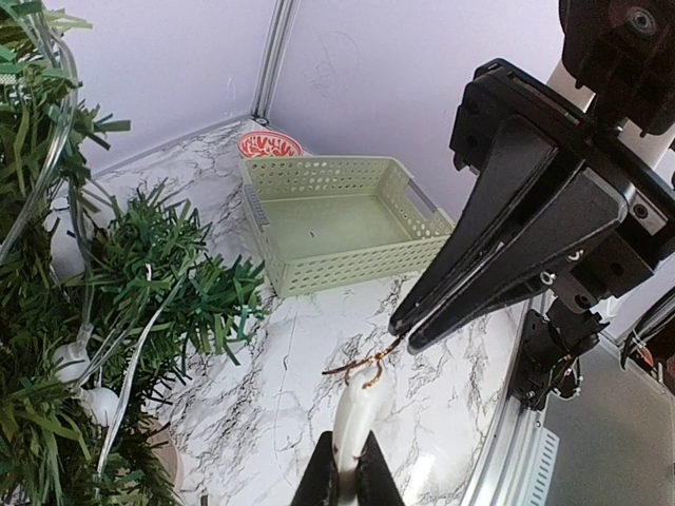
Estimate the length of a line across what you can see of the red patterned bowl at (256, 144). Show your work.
True span ≈ 11.1 cm
Edge pixels: (238, 144), (300, 144)
Span in pixels = 300 - 238 = 62 px
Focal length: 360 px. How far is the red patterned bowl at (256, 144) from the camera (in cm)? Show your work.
Depth = focal length · true span / span in pixels = 360 · 11.1 / 62 = 64.5 cm
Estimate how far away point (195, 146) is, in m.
0.621
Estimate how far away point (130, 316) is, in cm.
9.2
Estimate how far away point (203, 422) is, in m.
0.314
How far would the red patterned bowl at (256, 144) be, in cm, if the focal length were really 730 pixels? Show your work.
Depth = focal length · true span / span in pixels = 730 · 11.1 / 62 = 130.7 cm
